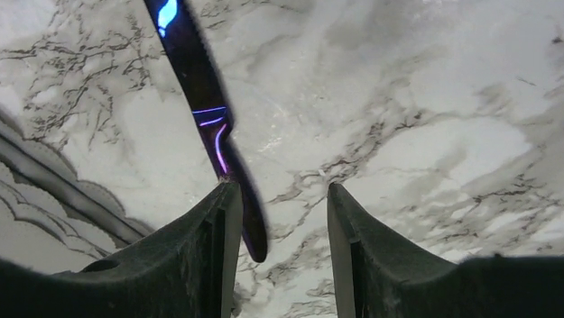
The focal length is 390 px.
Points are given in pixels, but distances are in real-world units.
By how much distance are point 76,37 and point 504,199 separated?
23.8cm

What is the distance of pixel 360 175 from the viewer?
21.6 cm

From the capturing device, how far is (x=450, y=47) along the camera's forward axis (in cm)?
16.8

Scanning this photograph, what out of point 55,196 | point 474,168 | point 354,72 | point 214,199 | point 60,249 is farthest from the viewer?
point 60,249

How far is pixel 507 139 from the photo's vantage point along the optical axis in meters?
0.19

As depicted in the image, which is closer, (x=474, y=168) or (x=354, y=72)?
(x=354, y=72)

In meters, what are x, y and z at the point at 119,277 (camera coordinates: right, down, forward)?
(-0.024, 0.018, 0.061)

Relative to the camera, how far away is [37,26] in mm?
187

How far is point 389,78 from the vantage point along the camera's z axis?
180mm

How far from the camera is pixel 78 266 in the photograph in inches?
11.20

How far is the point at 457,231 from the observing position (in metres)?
0.23

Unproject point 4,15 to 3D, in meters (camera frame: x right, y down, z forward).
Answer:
(-0.131, -0.068, 0.185)

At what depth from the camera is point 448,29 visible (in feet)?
0.54

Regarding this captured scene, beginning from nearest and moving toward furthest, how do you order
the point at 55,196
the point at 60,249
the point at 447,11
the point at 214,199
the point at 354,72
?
the point at 214,199, the point at 447,11, the point at 354,72, the point at 55,196, the point at 60,249

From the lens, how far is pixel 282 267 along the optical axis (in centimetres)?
26.9

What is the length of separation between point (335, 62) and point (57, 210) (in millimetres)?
187

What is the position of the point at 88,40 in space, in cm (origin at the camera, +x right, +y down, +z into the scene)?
(-9.2, -5.7, 18.8)

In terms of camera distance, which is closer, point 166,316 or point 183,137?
point 166,316

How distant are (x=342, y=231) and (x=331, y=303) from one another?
209mm

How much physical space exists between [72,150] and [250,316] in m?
0.18

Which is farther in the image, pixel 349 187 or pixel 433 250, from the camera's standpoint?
pixel 433 250

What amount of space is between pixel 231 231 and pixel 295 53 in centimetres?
9.1

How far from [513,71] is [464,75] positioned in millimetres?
22
